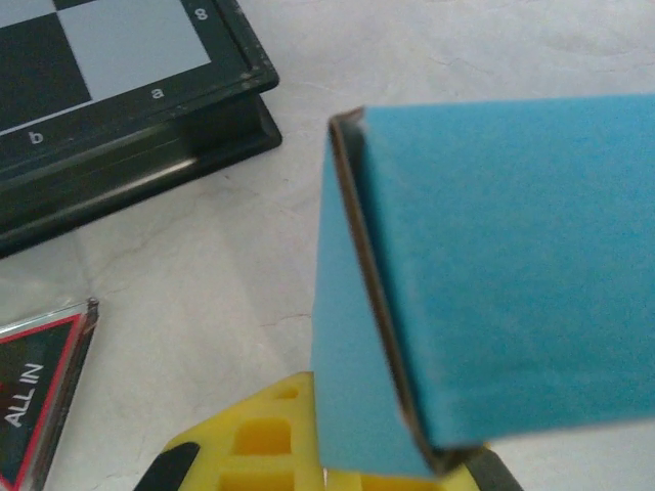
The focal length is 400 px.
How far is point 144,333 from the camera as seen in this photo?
0.149 metres

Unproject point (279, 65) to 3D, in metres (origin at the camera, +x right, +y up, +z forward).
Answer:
(-0.020, 0.085, 0.189)

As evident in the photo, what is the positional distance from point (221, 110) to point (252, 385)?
0.099 meters

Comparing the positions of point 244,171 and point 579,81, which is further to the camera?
point 579,81

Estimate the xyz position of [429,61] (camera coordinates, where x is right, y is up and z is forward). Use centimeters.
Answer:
(5.2, 9.0, 19.5)

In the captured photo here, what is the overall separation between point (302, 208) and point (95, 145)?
7.8 centimetres

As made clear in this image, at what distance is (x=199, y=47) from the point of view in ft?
0.458

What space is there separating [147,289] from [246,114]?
7.7cm

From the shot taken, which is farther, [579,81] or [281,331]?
[579,81]

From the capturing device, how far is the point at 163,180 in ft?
0.528

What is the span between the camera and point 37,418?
132 millimetres

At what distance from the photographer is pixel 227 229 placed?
163 mm

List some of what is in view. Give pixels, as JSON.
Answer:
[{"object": "paper box", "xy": [512, 266]}]

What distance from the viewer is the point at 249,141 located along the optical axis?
168mm

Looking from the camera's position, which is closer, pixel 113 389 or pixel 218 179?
pixel 113 389

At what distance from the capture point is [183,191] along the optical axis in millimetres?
167

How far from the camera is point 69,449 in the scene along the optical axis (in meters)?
0.136

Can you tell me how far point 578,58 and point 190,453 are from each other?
0.242 metres
